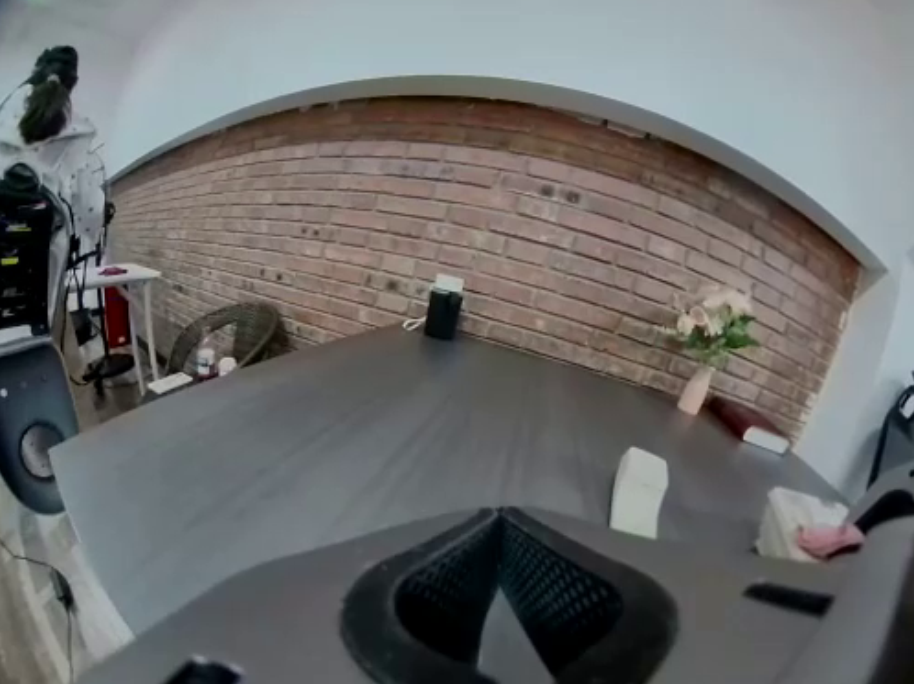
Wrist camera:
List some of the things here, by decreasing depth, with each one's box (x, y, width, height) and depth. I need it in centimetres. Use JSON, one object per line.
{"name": "flower vase", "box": [677, 367, 37, 47], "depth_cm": 62.1}
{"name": "white box", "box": [609, 447, 59, 92], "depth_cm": 24.4}

